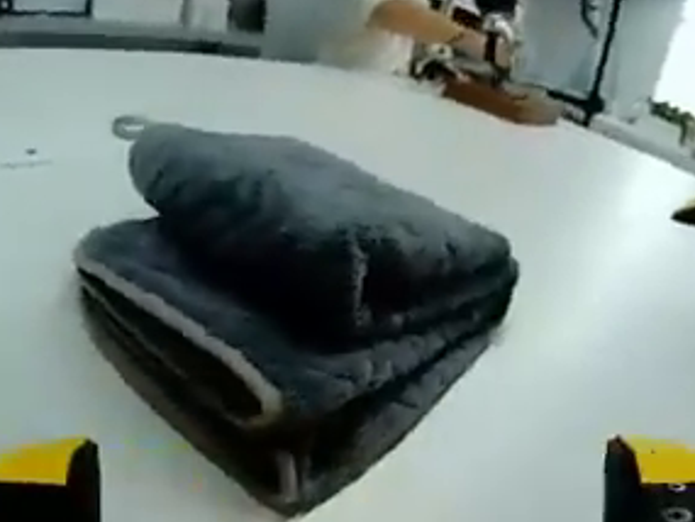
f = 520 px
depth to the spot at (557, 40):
5093 mm
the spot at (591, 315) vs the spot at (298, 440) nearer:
The spot at (298, 440)
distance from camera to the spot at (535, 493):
182 mm
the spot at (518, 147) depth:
913 mm
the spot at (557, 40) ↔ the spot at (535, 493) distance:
5986 mm
